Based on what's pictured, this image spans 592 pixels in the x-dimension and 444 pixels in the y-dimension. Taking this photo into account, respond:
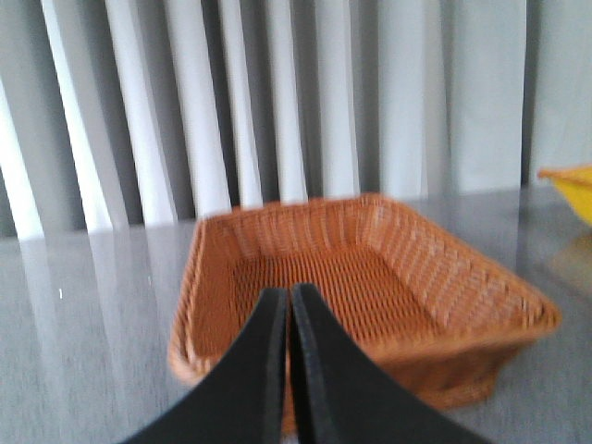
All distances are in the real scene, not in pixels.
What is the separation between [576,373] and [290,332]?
31.4 centimetres

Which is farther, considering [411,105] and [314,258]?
[411,105]

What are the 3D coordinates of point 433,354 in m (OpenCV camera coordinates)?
(0.076, 0.085, 0.253)

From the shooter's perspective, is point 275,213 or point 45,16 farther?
point 45,16

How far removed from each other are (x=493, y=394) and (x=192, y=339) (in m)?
0.205

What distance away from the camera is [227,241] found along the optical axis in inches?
21.40

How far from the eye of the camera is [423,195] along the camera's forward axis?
813 mm

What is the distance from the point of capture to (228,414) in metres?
0.064

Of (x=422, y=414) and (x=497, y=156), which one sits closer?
(x=422, y=414)

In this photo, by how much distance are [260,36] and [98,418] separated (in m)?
0.596

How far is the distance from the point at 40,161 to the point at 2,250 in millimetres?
146

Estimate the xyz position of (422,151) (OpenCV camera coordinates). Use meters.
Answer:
(0.217, -0.087, 0.787)

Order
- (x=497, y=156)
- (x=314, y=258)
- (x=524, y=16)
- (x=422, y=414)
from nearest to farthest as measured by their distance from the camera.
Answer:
(x=422, y=414) → (x=314, y=258) → (x=524, y=16) → (x=497, y=156)

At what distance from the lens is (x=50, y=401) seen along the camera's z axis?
0.334 meters

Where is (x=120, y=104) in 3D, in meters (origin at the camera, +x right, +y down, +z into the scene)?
(-0.289, -0.160, 0.749)

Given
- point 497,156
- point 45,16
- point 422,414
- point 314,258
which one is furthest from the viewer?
point 497,156

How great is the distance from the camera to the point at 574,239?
1.890 feet

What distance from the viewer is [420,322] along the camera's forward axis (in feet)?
1.260

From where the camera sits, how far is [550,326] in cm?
26.7

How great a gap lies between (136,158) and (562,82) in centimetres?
72.2

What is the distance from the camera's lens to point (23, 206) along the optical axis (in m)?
0.728

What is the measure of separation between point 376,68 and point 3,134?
1.956 ft

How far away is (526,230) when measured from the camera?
619mm
